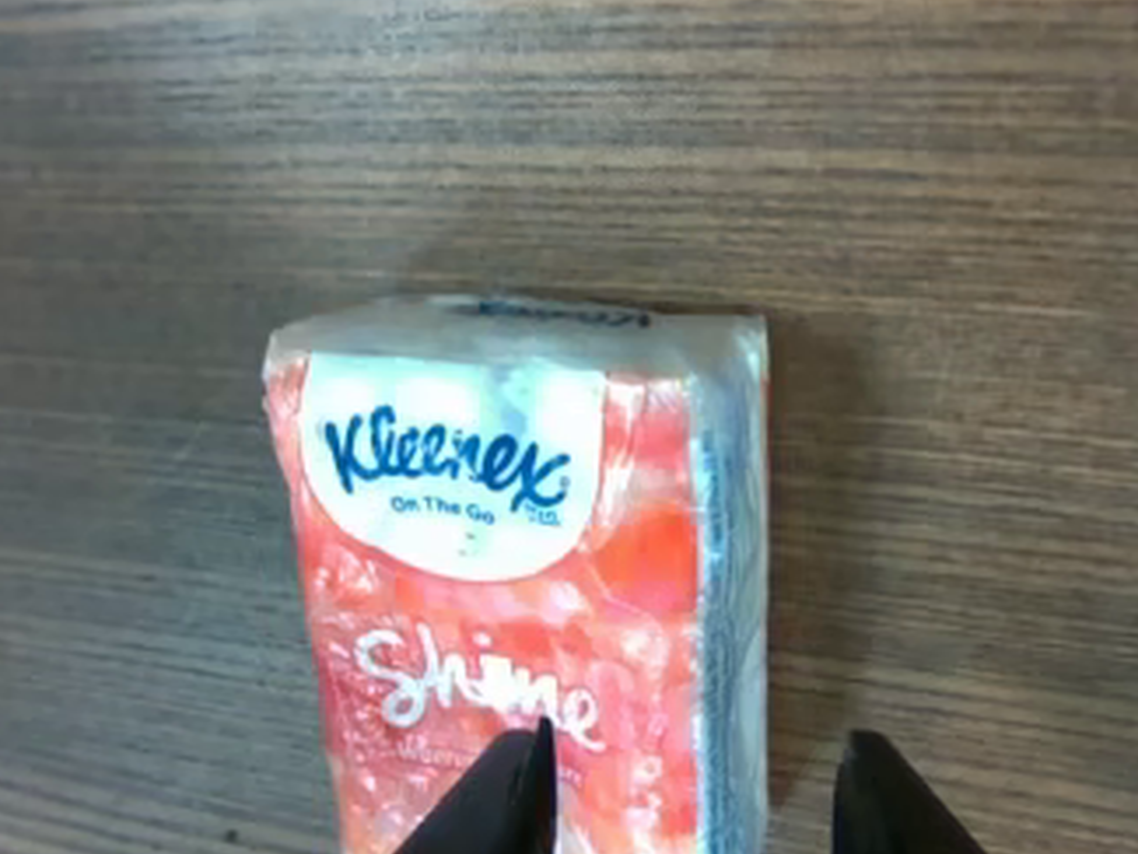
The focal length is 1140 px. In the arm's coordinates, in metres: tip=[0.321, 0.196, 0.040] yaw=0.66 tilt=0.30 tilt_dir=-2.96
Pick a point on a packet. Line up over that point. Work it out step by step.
Packet: at (519, 439)
Where the gripper would land: (765, 619)
Offset right in the picture ~ -0.023 m
Offset up in the picture ~ 0.021 m
Picture right, in the arm's axes = (cos(yaw), sin(yaw)) = (cos(0.66), sin(0.66)) = (0.790, 0.613)
Picture up, in the arm's axes = (-sin(yaw), cos(yaw)) = (-0.613, 0.790)
Move = offset right * picture right + offset up * picture up = -0.023 * (0.790, 0.613) + 0.021 * (-0.613, 0.790) = (-0.031, 0.002) m
Goal = tip + move = (0.321, 0.196) + (-0.031, 0.002) = (0.290, 0.198) m
Length of the move = sqrt((-0.031)**2 + 0.002**2) = 0.031 m
Already lined up (within 0.02 m)? 0.031 >= 0.02, so no
